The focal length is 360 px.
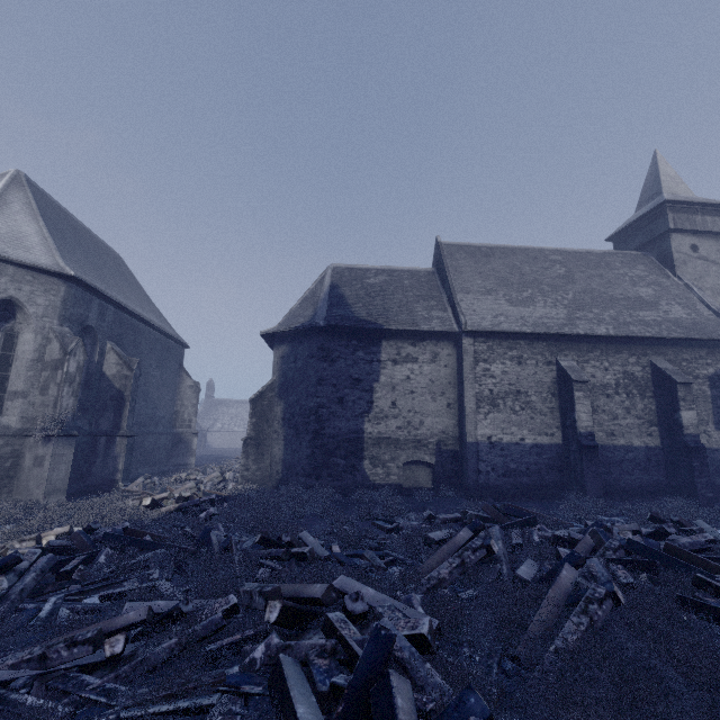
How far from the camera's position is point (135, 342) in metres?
16.8

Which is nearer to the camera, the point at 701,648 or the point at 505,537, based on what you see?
the point at 701,648

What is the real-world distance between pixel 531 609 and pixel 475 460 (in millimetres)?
10393

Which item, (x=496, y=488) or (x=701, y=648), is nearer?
(x=701, y=648)

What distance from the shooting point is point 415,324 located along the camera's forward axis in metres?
15.8

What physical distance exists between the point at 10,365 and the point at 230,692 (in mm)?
13080

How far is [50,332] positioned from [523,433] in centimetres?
1771

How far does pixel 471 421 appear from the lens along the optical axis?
1484 cm

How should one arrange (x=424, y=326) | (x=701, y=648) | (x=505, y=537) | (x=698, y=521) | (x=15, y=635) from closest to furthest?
(x=701, y=648), (x=15, y=635), (x=505, y=537), (x=698, y=521), (x=424, y=326)

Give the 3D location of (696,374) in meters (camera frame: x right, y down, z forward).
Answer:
(14.90, 0.62, 15.92)

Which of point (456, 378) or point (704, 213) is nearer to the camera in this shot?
point (456, 378)

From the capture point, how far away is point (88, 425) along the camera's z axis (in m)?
13.7

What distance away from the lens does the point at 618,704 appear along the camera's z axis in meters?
2.85

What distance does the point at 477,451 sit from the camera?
14.6 meters

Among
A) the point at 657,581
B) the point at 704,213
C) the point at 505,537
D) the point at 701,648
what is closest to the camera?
the point at 701,648

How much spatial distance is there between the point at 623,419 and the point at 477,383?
6.43 m

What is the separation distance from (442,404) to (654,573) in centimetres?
1018

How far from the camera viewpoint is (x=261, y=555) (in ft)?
21.6

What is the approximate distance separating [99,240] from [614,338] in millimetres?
25379

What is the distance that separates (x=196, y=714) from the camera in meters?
3.07

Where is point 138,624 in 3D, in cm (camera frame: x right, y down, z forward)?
(-234, 281, 381)

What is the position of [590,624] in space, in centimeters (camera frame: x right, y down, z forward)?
(257, 296, 402)

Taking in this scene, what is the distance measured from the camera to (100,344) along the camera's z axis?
14305 mm
